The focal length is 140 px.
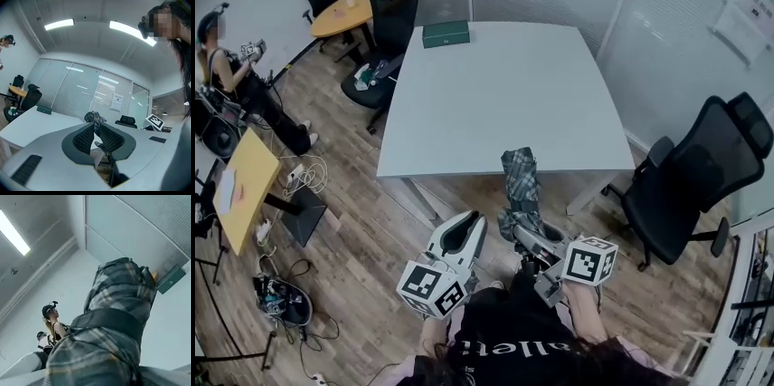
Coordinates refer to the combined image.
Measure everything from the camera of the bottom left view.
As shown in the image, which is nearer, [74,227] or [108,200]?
[108,200]

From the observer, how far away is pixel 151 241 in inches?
68.43

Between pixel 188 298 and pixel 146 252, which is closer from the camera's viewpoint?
pixel 188 298

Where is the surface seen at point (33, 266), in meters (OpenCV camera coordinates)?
(-1.620, -0.628, 3.499)

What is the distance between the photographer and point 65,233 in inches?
137.78

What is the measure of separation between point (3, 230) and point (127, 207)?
168.4 centimetres

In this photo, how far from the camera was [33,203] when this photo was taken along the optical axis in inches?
99.00

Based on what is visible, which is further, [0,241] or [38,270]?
[38,270]

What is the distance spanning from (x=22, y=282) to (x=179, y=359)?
3.911m

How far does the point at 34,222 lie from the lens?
2895 mm

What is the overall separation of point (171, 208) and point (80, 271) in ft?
8.788

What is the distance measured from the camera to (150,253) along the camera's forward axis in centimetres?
193.6

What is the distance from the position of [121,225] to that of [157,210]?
0.688 metres

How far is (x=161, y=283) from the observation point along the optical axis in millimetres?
982

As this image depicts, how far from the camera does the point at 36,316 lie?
11.034 feet

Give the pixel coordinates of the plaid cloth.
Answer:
(98,360)

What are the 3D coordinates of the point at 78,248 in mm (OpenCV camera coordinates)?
(-460, -1135, 3733)

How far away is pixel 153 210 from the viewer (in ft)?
4.398
